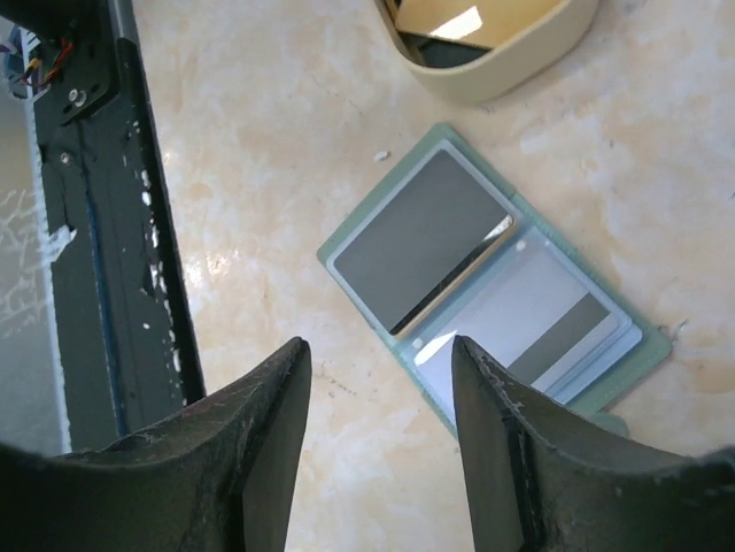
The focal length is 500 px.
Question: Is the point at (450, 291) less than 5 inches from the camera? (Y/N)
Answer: N

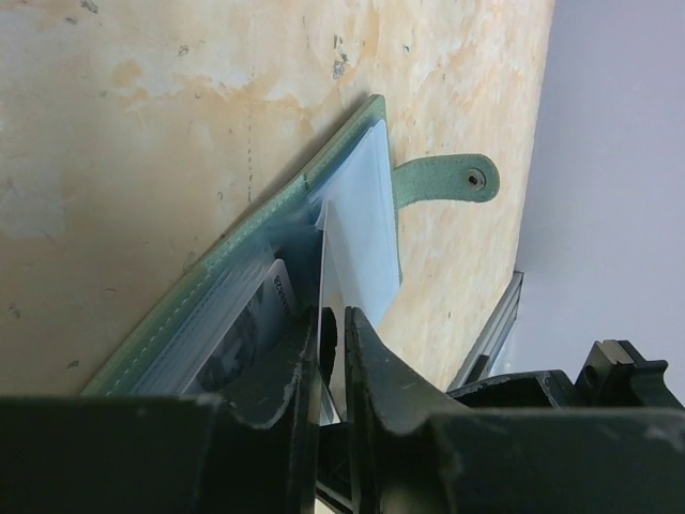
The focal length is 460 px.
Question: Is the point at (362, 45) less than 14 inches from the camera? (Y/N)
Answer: Y

